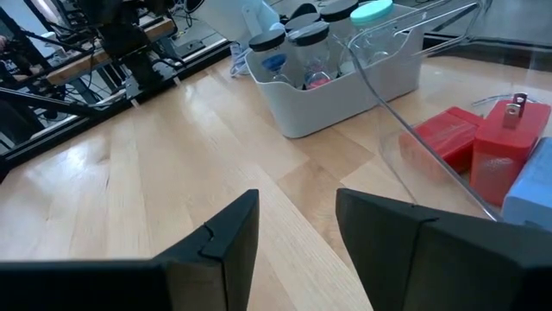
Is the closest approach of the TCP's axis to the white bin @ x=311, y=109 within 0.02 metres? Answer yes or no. no
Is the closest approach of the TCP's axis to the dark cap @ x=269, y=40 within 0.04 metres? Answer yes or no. no
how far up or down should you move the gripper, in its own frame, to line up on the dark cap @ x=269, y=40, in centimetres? 6.6 centimetres up
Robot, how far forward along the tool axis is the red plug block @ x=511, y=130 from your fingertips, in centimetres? 7.1 centimetres
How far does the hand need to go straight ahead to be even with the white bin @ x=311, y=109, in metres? 0.215 metres
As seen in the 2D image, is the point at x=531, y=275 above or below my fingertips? below
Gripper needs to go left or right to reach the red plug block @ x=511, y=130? right
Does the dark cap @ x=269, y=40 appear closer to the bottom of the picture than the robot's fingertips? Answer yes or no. no
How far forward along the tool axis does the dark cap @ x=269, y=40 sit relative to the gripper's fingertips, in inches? 10.0 inches
